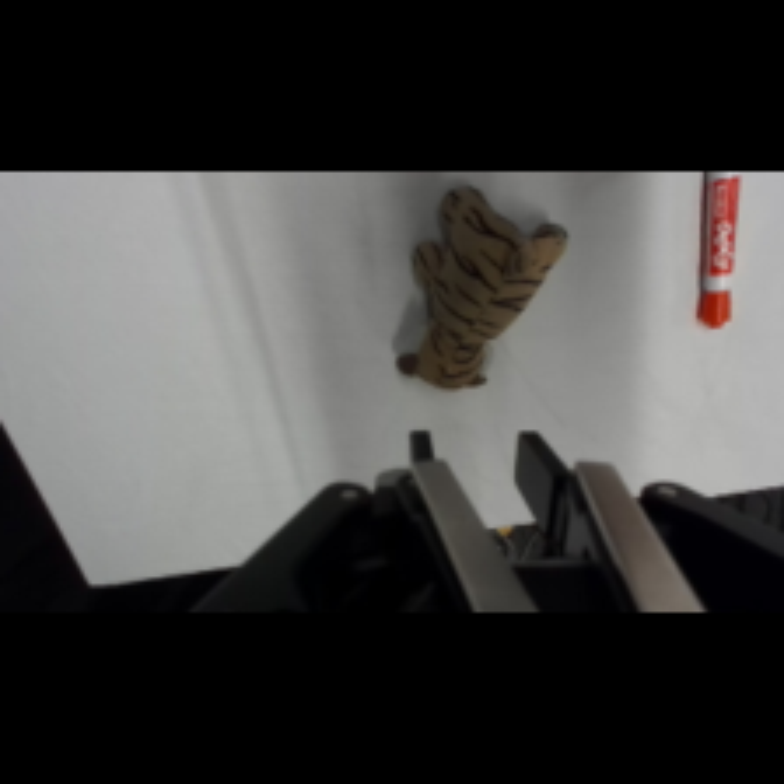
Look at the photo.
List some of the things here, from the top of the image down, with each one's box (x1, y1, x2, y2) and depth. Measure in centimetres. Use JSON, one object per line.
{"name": "red marker", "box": [700, 172, 742, 329], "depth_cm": 30.3}
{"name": "brown striped plush toy", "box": [399, 189, 567, 388], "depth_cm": 30.5}

